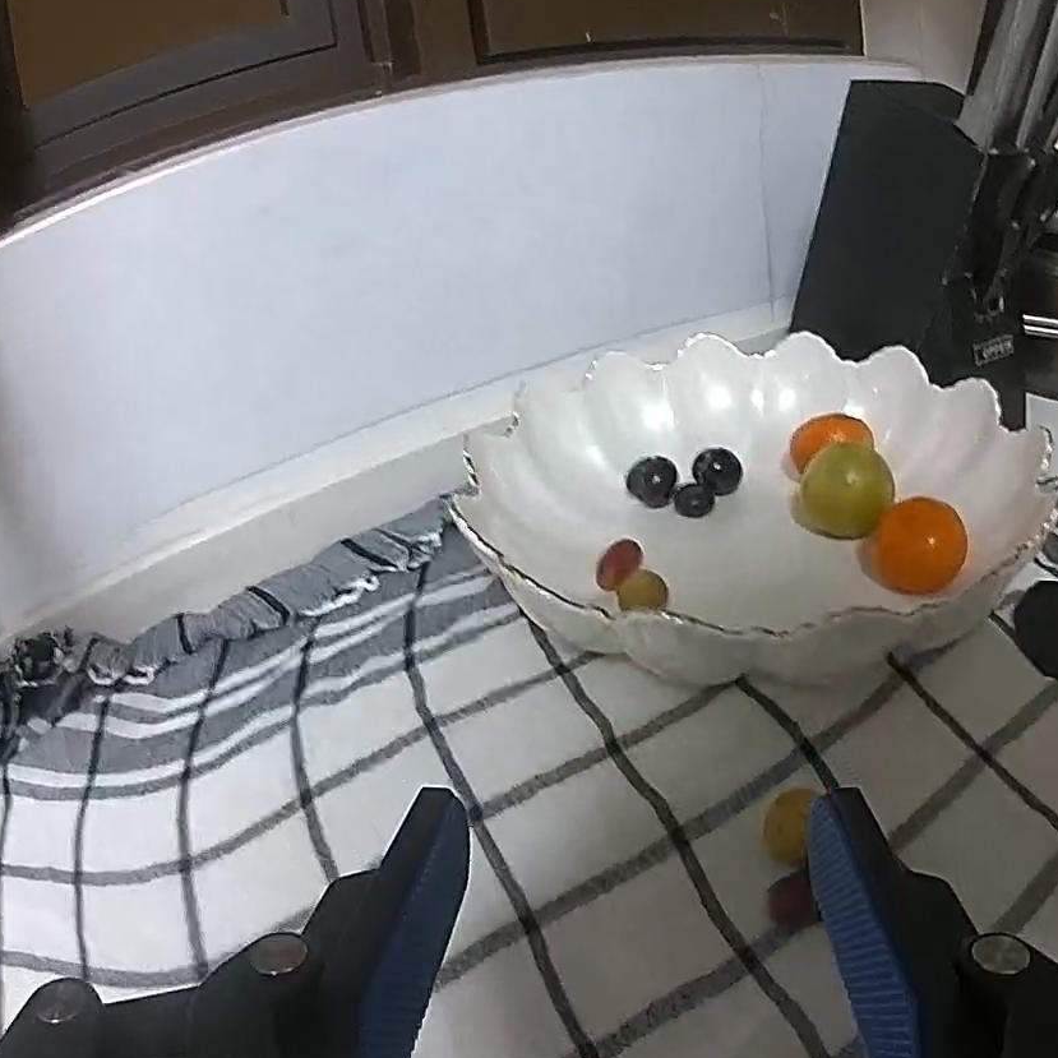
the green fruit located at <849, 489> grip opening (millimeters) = 48
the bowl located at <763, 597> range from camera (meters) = 0.363
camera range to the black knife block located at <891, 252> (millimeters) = 414
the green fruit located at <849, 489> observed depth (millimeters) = 371
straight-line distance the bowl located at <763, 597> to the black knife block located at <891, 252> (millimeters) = 231
